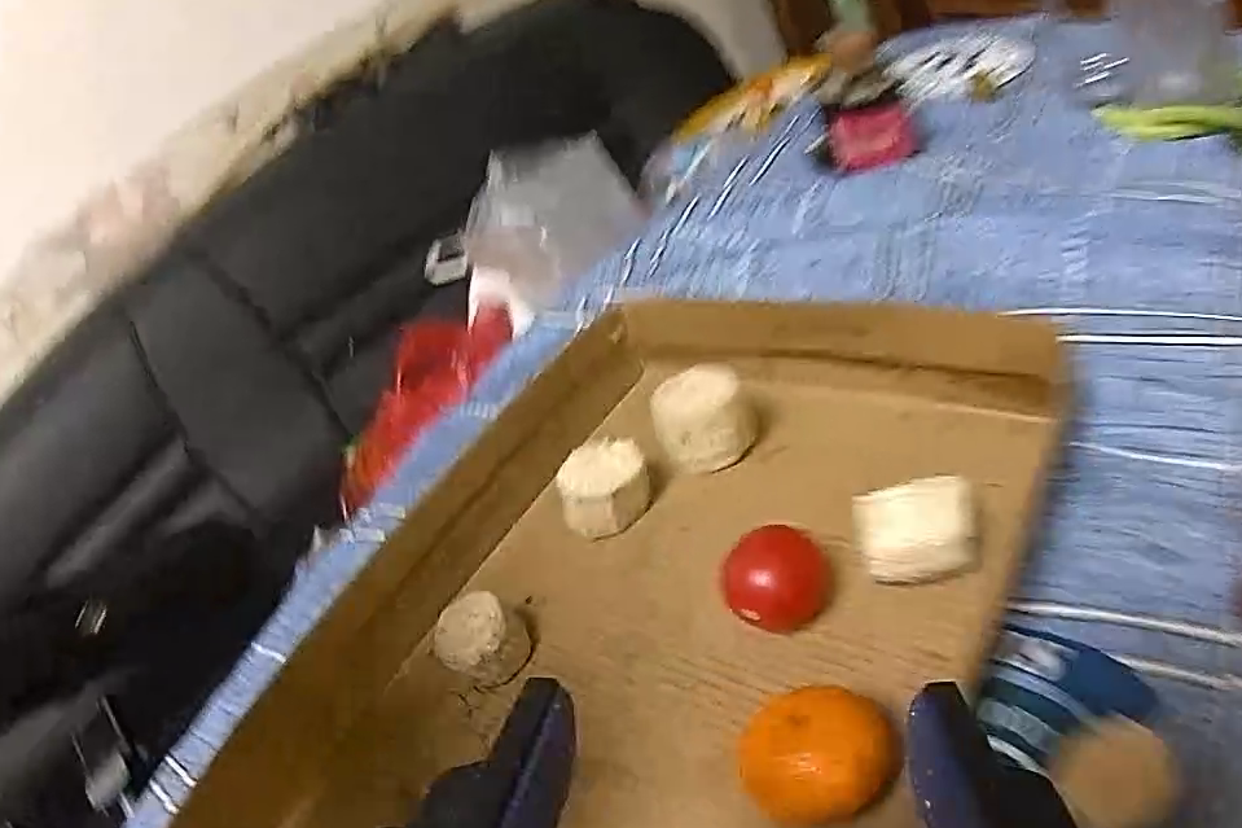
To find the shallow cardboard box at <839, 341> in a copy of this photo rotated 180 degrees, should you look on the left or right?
left
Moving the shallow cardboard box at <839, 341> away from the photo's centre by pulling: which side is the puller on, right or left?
right
